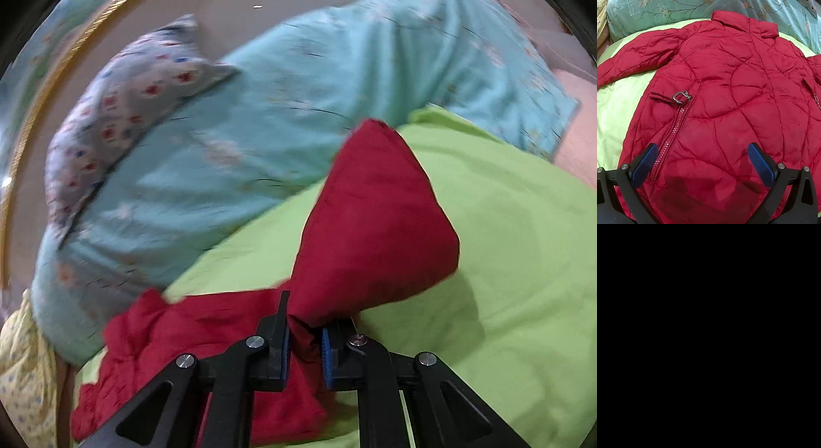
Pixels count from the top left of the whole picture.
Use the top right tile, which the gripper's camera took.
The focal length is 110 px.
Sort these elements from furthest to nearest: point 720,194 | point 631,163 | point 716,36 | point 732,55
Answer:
point 716,36, point 732,55, point 720,194, point 631,163

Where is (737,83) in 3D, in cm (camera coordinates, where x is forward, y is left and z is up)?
(16.7, -4.6, 4.7)

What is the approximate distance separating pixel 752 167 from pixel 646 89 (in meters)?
0.207

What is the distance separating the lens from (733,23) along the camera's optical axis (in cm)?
25.9

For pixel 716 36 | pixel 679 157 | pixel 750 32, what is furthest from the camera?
pixel 750 32

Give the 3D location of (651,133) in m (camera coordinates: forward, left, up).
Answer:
(0.131, 0.080, -0.030)

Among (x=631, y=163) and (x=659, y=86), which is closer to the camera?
(x=631, y=163)

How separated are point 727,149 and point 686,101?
3.46 inches

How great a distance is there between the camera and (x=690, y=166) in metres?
0.117

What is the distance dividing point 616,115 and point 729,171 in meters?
0.246

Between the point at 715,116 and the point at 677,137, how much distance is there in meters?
0.058

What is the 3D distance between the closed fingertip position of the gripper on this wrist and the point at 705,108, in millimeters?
45

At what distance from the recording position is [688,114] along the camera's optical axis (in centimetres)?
14.9

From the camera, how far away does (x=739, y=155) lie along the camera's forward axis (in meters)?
0.121

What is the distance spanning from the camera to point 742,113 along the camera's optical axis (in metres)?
0.146

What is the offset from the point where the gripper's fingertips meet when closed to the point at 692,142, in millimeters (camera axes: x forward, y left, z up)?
(0, 14, -3)

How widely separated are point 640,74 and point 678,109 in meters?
0.182

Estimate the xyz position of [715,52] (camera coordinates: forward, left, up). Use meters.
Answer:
(0.196, -0.015, 0.124)

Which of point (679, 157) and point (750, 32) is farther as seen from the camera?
point (750, 32)

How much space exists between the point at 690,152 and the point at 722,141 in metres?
0.043

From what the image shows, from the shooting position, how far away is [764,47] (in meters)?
0.248

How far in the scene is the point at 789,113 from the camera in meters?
0.150

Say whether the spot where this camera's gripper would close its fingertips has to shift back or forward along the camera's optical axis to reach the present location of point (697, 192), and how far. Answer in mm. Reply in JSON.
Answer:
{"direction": "back", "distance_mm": 31}

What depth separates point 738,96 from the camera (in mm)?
157

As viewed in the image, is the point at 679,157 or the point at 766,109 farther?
the point at 766,109

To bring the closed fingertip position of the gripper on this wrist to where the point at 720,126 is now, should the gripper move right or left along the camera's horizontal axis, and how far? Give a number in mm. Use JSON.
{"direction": "right", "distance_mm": 22}

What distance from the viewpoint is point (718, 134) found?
0.132m
